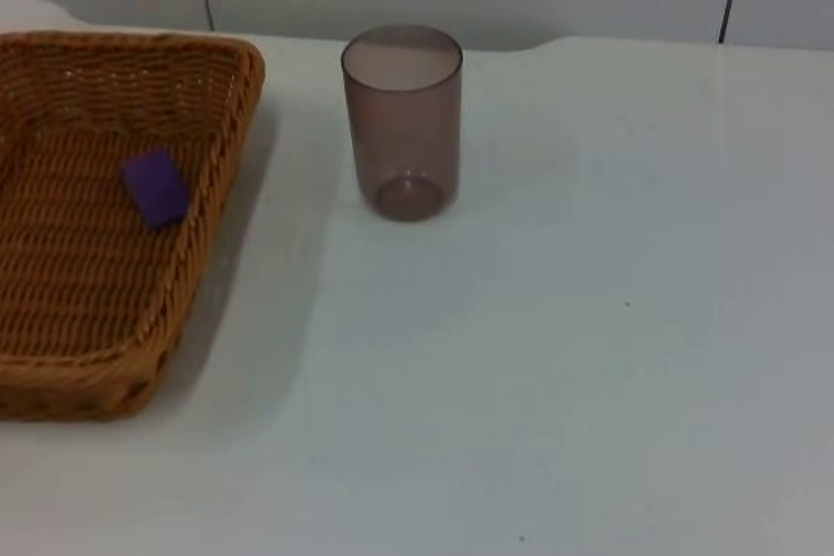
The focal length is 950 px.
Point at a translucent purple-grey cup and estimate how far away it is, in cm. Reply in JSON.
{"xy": [401, 123], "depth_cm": 53.1}
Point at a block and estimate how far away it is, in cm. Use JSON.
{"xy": [156, 187], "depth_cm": 57.3}
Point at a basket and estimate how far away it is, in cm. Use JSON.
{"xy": [45, 382], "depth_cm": 45.6}
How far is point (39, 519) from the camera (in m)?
0.458
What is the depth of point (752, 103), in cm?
67.4
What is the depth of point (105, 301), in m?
0.546
